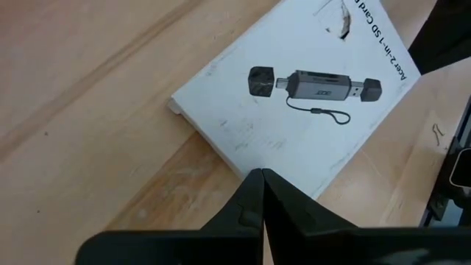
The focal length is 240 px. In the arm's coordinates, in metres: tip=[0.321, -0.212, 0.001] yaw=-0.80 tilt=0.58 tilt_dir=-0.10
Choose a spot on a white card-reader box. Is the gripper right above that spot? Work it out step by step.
White card-reader box: at (295, 96)
Going straight down, the gripper lands at: (251, 174)
Offset right in the picture ≈ 0.010 m
Offset up in the picture ≈ 0.036 m
Picture right, in the arm's axes = (cos(yaw), sin(yaw)) = (cos(-0.80), sin(-0.80)) = (0.697, -0.717)
Picture up, in the arm's axes = (-sin(yaw), cos(yaw)) = (0.717, 0.697)
Move = offset right × picture right + offset up × picture up = 0.010 × (0.697, -0.717) + 0.036 × (0.717, 0.697) = (0.033, 0.018) m
New position = tip + move = (0.321, -0.212) + (0.033, 0.018) = (0.354, -0.194) m
Length of the move = √(0.033² + 0.018²) = 0.038 m
Lined up (within 0.02 m)? 0.038 ≥ 0.02, so no
